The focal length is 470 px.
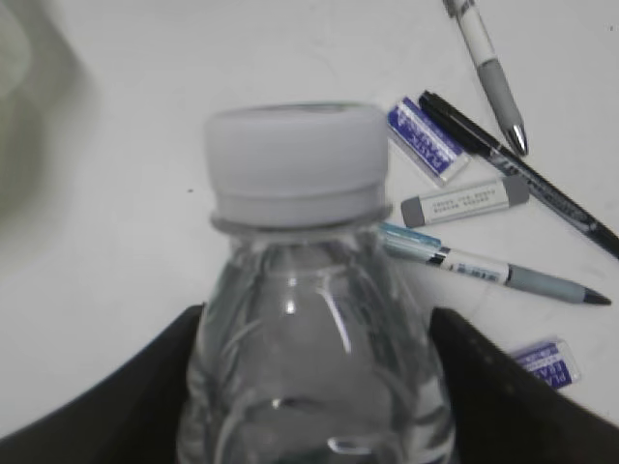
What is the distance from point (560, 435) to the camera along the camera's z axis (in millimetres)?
67

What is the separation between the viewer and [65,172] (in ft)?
0.82

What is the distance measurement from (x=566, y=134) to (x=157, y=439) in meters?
0.26

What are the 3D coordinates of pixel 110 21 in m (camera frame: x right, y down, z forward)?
(-0.108, -0.104, 0.260)

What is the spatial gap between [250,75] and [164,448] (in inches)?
8.17

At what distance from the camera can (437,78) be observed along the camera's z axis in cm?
26.1

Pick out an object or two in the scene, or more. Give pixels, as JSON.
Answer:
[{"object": "bottle", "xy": [295, 193]}]

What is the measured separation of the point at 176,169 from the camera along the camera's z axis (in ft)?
0.83

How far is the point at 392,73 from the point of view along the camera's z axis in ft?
0.86

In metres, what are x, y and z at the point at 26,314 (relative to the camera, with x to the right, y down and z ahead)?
(-0.142, 0.051, 0.241)

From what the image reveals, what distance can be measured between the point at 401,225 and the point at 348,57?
0.10 m

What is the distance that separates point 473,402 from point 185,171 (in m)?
0.20

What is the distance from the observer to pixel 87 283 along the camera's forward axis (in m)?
0.24

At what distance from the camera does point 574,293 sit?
0.24 metres

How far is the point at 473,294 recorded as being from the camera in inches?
9.73

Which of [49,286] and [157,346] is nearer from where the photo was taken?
[157,346]
